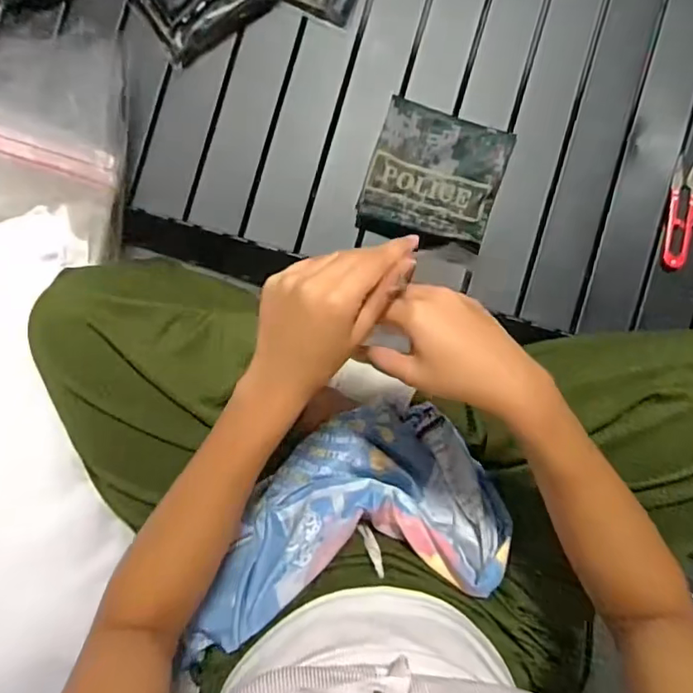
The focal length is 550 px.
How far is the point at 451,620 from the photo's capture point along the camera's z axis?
0.438 meters

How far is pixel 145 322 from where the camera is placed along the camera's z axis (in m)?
0.426

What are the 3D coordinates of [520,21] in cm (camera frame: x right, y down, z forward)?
(17.9, -33.4, 56.6)

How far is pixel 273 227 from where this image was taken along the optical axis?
0.562 meters

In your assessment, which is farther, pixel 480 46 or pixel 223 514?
pixel 480 46

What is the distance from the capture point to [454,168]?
1.787 ft

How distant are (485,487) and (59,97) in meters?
0.548

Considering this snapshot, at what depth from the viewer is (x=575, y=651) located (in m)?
0.591

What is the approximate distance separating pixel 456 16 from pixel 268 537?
0.542m

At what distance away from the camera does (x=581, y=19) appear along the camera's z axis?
564 mm

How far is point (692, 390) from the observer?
16.57 inches

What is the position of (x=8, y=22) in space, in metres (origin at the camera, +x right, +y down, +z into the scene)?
(-0.322, -0.309, 0.524)

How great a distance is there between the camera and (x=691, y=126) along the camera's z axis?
0.564 metres

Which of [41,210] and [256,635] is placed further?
[41,210]

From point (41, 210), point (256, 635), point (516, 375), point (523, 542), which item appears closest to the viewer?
point (516, 375)

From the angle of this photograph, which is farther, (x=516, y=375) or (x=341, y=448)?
(x=341, y=448)

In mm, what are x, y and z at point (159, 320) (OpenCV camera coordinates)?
(-146, -20, 429)

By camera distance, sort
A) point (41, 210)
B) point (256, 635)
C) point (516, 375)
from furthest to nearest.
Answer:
point (41, 210)
point (256, 635)
point (516, 375)

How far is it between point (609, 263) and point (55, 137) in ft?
1.835

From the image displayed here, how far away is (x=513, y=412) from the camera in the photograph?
344 millimetres

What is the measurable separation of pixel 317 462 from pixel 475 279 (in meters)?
0.245

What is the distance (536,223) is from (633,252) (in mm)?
103

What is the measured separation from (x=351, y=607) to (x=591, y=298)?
0.376m
